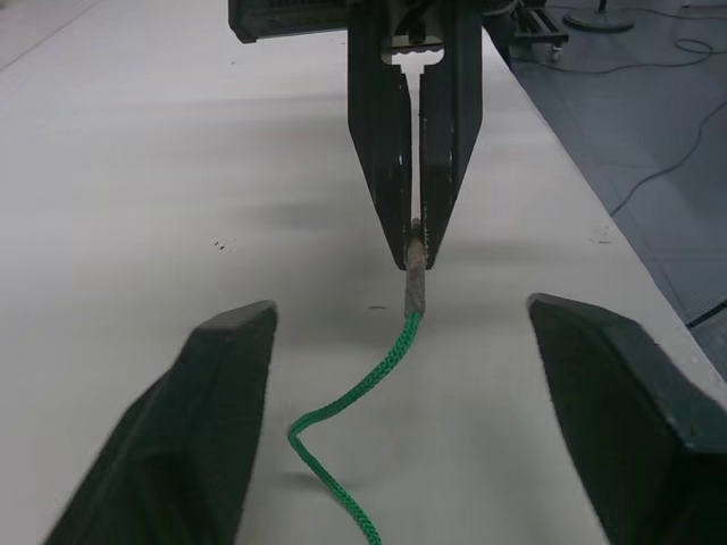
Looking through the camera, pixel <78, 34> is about 42.1 centimeters away.
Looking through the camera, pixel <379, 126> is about 11.3 centimeters away.
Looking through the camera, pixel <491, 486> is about 10.4 centimeters away.
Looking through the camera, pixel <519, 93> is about 28.0 centimeters away.
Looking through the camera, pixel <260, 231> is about 19.6 centimeters away.
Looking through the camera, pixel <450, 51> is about 11.3 centimeters away.
